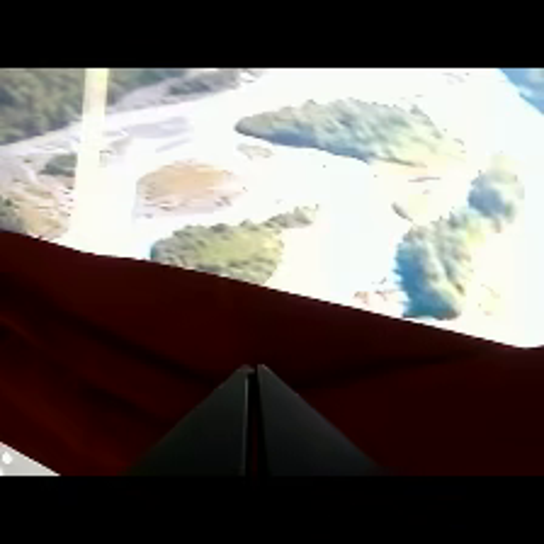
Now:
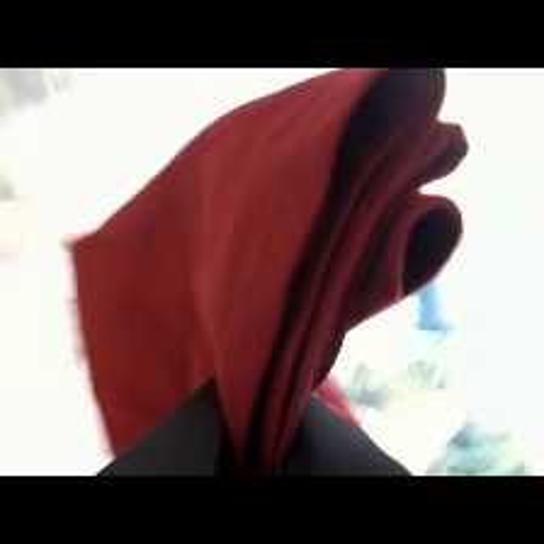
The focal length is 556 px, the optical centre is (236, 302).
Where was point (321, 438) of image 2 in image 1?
on the gripper
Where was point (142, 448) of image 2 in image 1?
on the gripper
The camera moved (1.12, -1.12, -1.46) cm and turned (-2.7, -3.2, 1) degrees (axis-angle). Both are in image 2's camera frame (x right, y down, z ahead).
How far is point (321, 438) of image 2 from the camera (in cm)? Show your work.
In image 1: it moves with the camera, so can't triangulate
Depth: about 11.6 cm
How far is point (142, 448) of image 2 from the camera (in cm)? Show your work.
In image 1: it moves with the camera, so can't triangulate
Depth: about 11.2 cm
